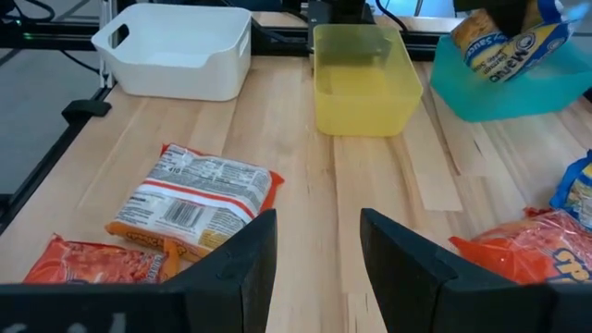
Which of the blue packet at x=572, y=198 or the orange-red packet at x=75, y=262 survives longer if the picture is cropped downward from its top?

The orange-red packet.

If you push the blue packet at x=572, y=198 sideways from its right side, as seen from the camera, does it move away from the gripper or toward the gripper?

Toward the gripper.

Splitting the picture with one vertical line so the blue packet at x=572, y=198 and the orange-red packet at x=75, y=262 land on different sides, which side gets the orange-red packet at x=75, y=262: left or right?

Left.

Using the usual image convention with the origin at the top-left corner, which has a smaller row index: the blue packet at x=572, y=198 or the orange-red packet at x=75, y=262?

The blue packet.

